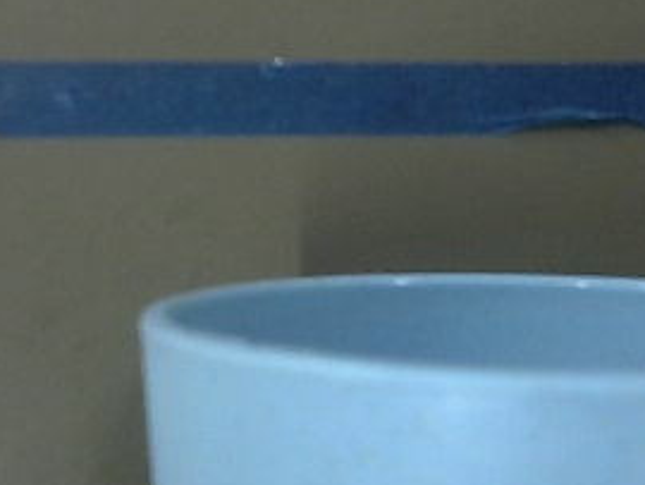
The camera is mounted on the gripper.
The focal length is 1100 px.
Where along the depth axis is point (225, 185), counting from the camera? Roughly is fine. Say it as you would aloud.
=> Fifteen centimetres.
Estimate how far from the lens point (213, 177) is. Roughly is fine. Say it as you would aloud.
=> Fifteen centimetres.
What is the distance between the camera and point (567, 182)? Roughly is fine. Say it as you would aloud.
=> Fifteen centimetres.
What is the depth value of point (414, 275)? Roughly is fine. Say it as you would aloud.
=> Fifteen centimetres.
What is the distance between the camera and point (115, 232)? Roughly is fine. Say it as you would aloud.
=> Fifteen centimetres.
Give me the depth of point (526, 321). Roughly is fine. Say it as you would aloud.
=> Fifteen centimetres.
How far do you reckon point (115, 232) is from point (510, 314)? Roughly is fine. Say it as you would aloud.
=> Five centimetres.
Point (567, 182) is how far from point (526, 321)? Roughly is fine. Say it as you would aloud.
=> Two centimetres.
